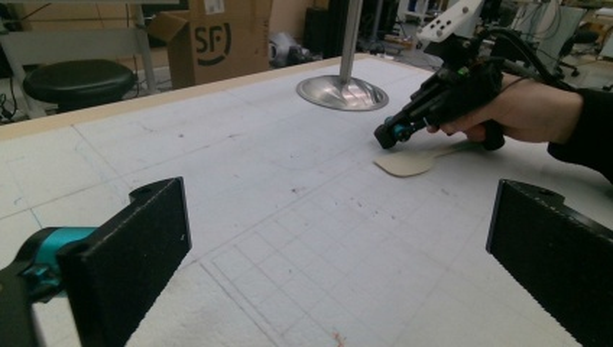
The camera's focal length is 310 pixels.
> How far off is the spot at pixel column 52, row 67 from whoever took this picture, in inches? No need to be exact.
42
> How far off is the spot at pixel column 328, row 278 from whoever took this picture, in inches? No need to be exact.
8
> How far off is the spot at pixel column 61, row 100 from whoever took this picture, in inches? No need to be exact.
37
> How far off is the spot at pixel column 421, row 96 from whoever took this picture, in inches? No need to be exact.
14
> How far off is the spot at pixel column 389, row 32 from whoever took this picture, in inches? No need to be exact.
145
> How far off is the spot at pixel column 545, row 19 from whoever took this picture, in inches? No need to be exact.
112
